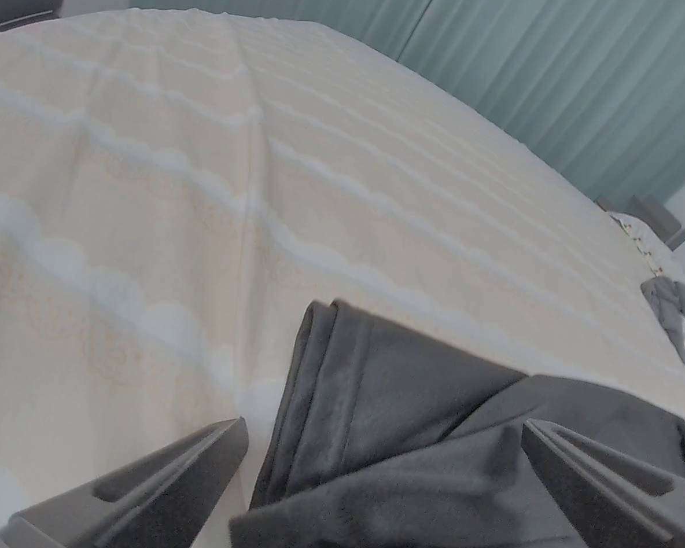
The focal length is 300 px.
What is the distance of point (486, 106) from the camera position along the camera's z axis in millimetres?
1189

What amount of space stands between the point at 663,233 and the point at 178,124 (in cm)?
198.4

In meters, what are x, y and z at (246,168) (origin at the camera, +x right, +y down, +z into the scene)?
(-0.055, -0.060, 0.165)

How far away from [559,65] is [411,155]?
4.474ft

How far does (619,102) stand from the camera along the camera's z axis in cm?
94.5

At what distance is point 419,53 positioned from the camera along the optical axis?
3.701 ft

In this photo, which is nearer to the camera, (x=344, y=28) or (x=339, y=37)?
(x=339, y=37)

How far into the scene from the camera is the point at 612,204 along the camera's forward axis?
1270mm

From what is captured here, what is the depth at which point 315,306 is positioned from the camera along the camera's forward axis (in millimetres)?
122

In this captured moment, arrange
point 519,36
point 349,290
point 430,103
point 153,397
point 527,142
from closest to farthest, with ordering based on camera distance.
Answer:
1. point 153,397
2. point 349,290
3. point 430,103
4. point 519,36
5. point 527,142

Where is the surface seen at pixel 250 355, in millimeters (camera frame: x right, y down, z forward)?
(-33, 28, 104)

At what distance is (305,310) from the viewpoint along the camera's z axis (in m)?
0.12

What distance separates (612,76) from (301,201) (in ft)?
5.49

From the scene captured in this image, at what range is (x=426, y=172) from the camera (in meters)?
0.29

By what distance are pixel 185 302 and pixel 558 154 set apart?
1.69 meters

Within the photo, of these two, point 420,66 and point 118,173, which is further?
point 420,66

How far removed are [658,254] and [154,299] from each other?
57.34 inches

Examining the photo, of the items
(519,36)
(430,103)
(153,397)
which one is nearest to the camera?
(153,397)

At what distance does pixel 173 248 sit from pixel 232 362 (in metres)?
0.05

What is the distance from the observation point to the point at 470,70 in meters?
1.11

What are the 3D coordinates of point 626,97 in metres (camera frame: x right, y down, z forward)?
(1.308, -0.871, 0.914)

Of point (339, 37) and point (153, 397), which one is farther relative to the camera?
point (339, 37)

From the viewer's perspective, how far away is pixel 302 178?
0.615 feet
